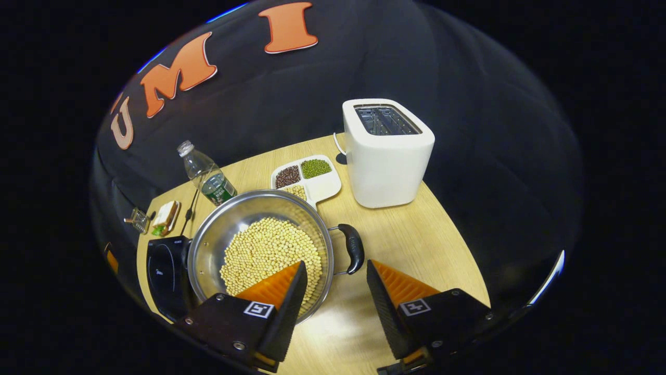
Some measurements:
What is the Euclidean distance between the pot at pixel (210,228) and the white toaster at pixel (388,157)? Answer in millimetres. Leave out the unit.
335

What is the Euclidean distance between point (391,305) and point (238,182)? Answer in millimetres. Leave out the unit.
492

What is the Euclidean distance between point (295,310) and point (323,240)? Answer in millimetres. Leave out the unit.
123

What is the Euclidean distance between point (357,108) and point (443,168)? Answer in millimetres. Leave out the unit.
445

What's the distance from my viewpoint to the pot at pixel (210,228)? Answer in millimetres. Leave out the unit.
246

For this image, determine the depth of the white toaster at pixel (388,157). Answer in millimetres. Leave out the unit.
203

Point (391,305) vs point (357,108), which is nearer the lens?
point (391,305)

Find the depth of point (443,168). Answer in millimetres. Leave out the unit.
524

